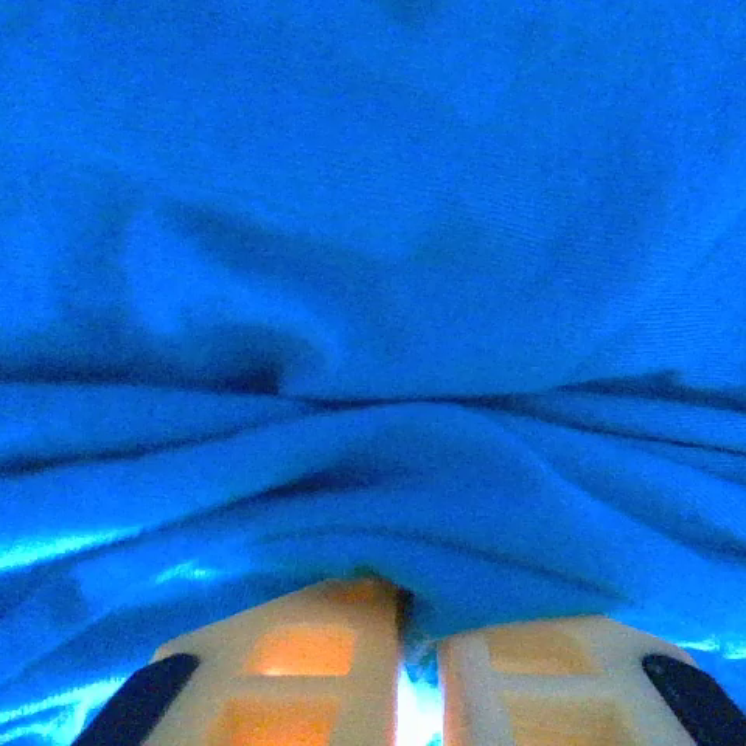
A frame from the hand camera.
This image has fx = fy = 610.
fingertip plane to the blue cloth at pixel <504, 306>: 6 millimeters
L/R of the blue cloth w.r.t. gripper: Right
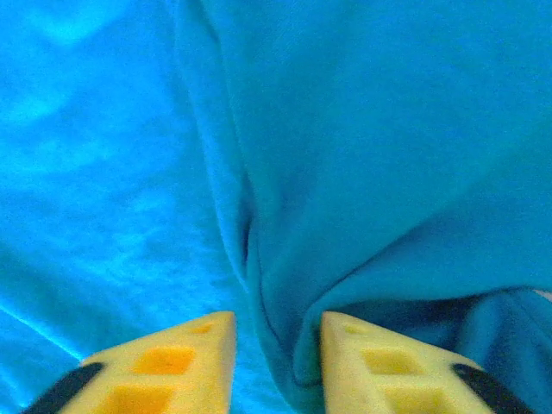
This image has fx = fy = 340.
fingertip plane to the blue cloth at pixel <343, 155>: 19 millimeters
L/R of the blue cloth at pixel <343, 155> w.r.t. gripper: Right
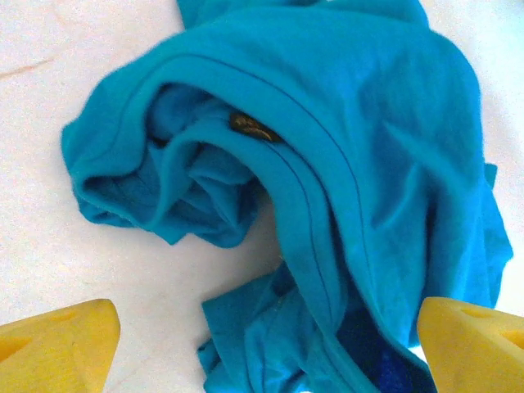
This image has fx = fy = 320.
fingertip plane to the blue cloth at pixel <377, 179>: 45 millimeters
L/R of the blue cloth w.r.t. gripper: Right
